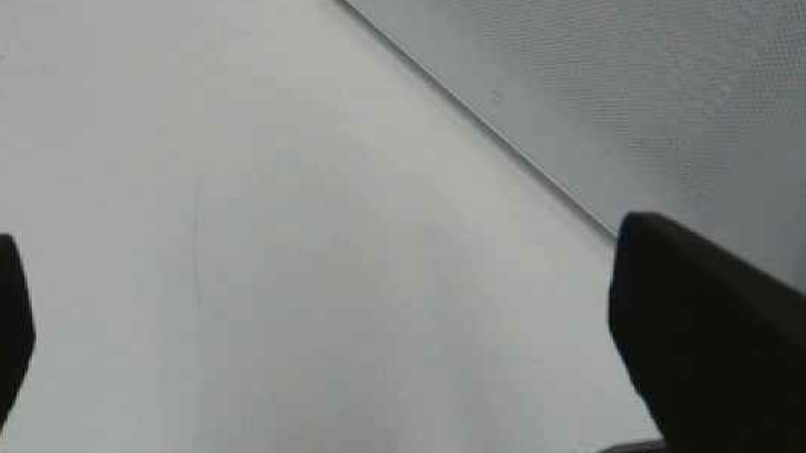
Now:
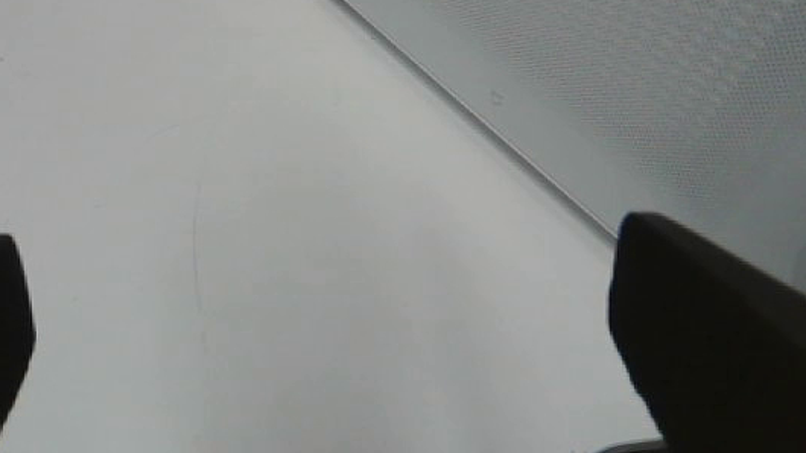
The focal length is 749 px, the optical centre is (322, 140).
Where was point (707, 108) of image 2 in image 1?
[709, 108]
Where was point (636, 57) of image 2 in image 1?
[637, 56]
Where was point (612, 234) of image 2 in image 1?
[612, 234]
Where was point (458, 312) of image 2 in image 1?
[458, 311]
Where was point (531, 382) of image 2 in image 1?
[531, 382]
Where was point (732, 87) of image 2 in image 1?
[733, 86]
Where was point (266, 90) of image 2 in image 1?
[266, 89]
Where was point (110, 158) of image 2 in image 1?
[109, 157]
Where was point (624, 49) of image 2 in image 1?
[625, 48]
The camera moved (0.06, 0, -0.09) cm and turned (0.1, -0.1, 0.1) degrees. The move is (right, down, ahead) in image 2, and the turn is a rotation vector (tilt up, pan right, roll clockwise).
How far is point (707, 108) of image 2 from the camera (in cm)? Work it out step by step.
In image 1: (709, 108)
Lens distortion: small
Corrected for the turn = (709, 108) rotated by (-0.1, 0.1, -0.1) degrees = (711, 109)
Disparity in x = 711 - 707 = 4 px, too small to triangulate
Estimated depth ≈ 31.7 cm
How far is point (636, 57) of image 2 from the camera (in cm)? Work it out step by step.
In image 1: (637, 56)
Lens distortion: small
Corrected for the turn = (637, 56) rotated by (-0.1, 0.1, -0.1) degrees = (638, 57)
Disparity in x = 638 - 636 = 2 px, too small to triangulate
Estimated depth ≈ 33.7 cm
